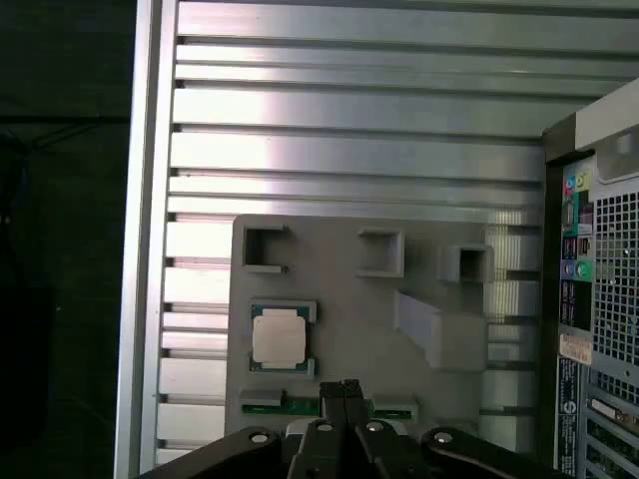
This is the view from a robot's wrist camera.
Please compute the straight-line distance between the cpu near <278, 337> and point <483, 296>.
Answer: Around 7.2 inches.
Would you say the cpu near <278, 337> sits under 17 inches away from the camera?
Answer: Yes
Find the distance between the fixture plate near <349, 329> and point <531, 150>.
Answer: ~8.9 inches
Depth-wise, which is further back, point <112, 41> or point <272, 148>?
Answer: Point <112, 41> is farther.
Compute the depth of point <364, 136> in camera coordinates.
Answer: Its depth is about 13.8 inches.
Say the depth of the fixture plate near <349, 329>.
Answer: 13.3 inches from the camera.
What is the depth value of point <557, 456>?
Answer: The depth is 13.0 inches.
